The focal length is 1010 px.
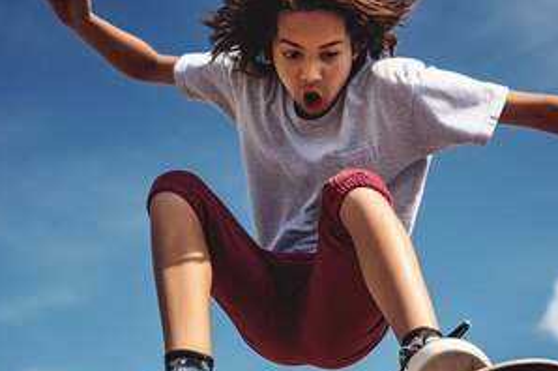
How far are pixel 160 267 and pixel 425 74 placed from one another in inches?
44.0

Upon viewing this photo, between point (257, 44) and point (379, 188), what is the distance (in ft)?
2.98

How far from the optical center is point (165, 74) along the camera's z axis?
4.08 m

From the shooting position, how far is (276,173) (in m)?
3.68

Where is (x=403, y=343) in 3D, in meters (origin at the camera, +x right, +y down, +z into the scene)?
(0.37, 0.47, 2.99)

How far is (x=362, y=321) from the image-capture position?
3397mm

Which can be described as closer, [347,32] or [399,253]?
[399,253]

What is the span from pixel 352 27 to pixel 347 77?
7.5 inches

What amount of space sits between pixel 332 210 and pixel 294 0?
841 millimetres

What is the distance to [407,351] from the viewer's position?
2.96 metres

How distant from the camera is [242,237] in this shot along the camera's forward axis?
11.5 feet

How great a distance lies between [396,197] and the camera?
364cm

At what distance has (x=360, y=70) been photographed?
3.60 m

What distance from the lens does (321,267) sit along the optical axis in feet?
10.7

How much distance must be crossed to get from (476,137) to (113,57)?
153 cm

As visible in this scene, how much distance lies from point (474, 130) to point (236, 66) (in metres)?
0.95

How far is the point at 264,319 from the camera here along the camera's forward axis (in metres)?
3.56

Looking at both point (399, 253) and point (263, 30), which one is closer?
point (399, 253)

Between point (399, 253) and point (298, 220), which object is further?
point (298, 220)

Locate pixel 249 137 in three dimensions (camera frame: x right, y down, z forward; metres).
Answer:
(-0.11, -0.17, 3.73)

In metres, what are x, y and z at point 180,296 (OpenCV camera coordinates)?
(-0.32, 0.36, 3.27)
